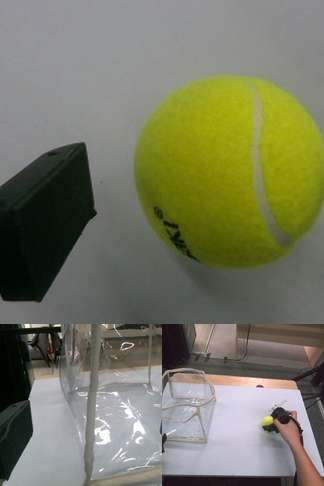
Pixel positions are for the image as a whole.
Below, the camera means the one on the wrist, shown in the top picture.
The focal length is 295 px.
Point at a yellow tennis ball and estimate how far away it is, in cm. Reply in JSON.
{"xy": [230, 167], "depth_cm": 7.7}
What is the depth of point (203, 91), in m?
0.087
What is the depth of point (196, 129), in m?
0.080
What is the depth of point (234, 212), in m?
0.078
